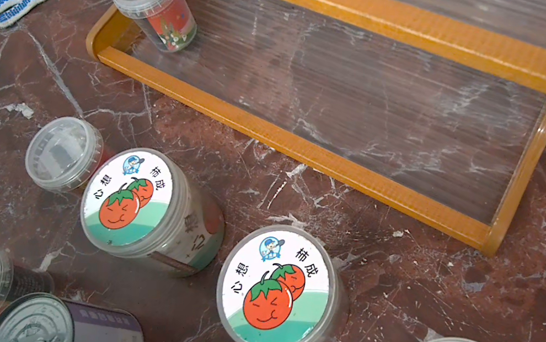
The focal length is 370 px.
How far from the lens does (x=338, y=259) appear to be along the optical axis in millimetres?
330

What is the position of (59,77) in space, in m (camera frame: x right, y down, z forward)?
(-0.262, -0.104, 0.548)

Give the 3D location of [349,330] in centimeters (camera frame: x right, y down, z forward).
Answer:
(6.6, 12.8, 30.0)

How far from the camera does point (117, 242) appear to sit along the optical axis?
30.4 cm

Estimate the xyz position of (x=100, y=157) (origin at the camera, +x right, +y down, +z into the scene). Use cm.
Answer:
(-15.8, -0.8, 39.3)

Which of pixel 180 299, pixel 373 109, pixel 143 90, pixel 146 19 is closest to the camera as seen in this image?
pixel 180 299

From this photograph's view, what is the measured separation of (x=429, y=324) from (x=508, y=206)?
110 mm

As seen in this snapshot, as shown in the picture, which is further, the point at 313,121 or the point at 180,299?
the point at 313,121

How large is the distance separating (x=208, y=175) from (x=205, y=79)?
118 mm

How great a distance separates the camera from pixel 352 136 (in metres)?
0.38

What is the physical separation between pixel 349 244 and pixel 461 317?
11.3 centimetres

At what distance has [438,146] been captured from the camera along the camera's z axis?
346 millimetres

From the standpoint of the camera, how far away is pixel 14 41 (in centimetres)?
60.5

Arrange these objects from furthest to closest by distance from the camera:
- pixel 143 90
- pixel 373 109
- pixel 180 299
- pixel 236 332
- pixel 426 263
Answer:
pixel 143 90, pixel 373 109, pixel 180 299, pixel 426 263, pixel 236 332

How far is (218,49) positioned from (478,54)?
1.135ft

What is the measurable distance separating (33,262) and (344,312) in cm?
33.5

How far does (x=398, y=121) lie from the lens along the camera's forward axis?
37.2cm

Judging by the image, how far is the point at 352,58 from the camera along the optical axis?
1.385 feet

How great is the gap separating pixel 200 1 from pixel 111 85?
5.87 inches

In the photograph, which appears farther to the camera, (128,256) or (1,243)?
(1,243)

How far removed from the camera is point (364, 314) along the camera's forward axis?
0.30 meters

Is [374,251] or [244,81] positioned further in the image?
[244,81]

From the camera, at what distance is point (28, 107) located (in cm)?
53.9
